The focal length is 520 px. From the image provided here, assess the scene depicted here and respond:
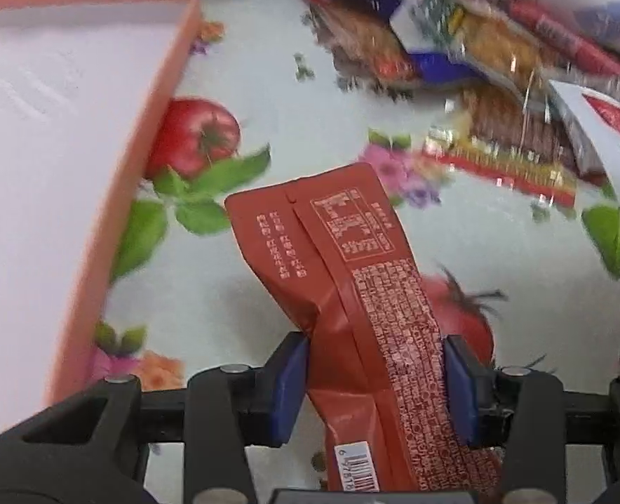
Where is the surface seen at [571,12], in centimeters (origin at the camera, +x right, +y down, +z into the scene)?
(21.0, -19.6, 36.0)

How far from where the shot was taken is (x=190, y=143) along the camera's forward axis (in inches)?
11.14

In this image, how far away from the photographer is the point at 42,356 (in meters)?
0.207

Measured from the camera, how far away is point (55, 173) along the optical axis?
263mm

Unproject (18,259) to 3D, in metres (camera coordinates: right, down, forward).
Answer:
(-0.145, 0.005, 0.232)

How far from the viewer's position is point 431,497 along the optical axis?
0.062 metres

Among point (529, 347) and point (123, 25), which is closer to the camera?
point (529, 347)

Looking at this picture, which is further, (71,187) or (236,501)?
(71,187)

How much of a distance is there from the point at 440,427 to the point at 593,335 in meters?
0.135

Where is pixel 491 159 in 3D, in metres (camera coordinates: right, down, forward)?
(0.104, -0.053, 0.289)

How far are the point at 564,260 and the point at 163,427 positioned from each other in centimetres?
22.5

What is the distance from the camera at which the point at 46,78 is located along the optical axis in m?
0.307

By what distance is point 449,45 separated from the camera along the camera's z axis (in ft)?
1.015

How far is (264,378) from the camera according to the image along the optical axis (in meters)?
0.113

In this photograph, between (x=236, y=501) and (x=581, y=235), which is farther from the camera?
(x=581, y=235)

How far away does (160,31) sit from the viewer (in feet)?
1.108

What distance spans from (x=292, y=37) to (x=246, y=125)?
0.311ft

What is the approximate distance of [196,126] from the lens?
0.956 ft

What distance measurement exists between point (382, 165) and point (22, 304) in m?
0.198

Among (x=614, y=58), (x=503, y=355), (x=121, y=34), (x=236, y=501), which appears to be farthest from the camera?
(x=614, y=58)

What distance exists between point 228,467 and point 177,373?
146 millimetres

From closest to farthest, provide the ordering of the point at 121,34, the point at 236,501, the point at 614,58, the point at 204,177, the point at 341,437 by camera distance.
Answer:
the point at 236,501 < the point at 341,437 < the point at 204,177 < the point at 121,34 < the point at 614,58

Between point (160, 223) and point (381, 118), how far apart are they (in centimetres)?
14.3
